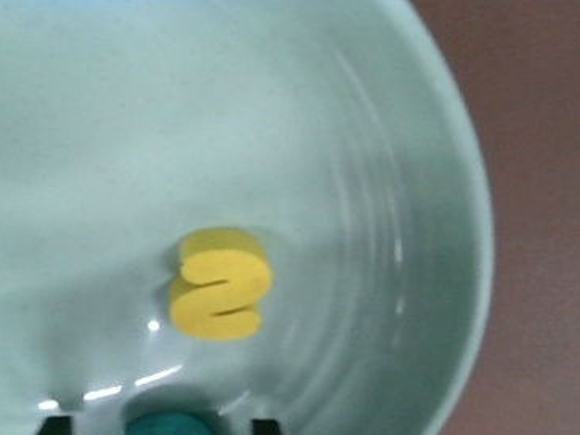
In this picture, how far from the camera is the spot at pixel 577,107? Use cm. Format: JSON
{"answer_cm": 12.7}
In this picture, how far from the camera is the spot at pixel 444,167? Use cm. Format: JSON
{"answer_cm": 10.5}
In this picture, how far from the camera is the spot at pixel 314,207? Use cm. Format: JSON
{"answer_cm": 12.3}
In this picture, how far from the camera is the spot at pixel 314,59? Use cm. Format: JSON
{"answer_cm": 10.2}
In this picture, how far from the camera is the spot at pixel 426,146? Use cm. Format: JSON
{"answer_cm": 10.4}
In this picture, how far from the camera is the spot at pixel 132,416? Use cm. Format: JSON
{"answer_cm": 15.2}
